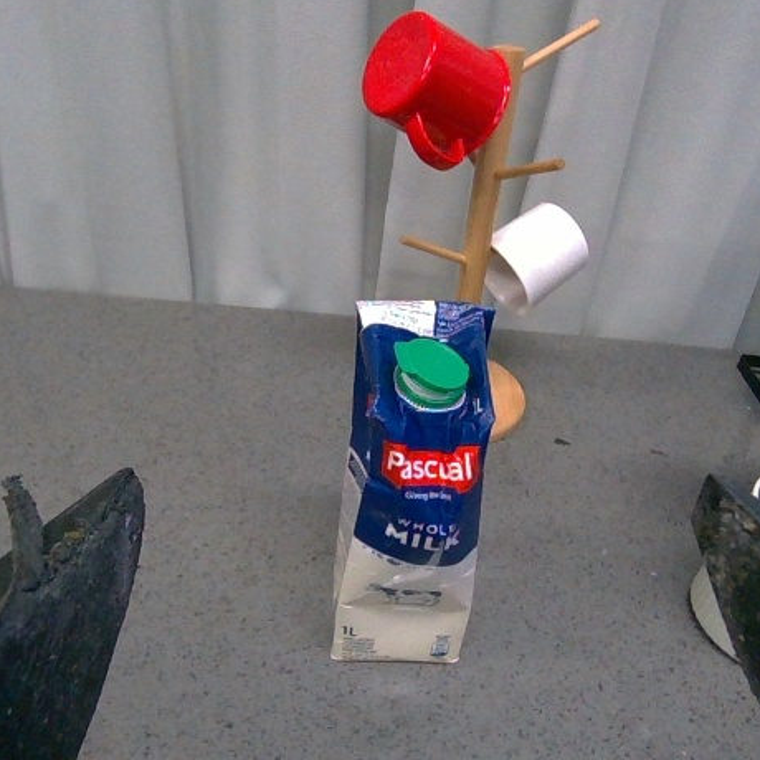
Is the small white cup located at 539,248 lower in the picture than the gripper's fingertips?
No.
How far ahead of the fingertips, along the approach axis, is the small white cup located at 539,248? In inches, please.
About 16.1in.
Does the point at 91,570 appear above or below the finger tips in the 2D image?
Below.
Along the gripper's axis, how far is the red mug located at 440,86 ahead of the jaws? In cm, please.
About 34.9cm.
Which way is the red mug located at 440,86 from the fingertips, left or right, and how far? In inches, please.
Right 1.7in.
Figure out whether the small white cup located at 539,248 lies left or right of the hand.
Right.
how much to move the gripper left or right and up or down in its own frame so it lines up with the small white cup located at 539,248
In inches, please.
Right 5.3in and down 4.1in.
